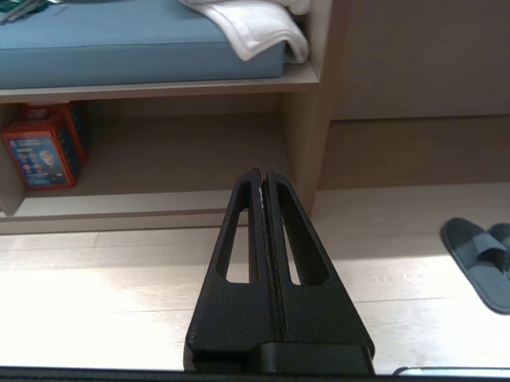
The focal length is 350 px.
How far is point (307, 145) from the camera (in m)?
0.82
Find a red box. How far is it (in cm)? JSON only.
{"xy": [37, 139], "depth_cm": 89.3}
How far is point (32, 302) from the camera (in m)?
0.82
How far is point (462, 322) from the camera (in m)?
0.77
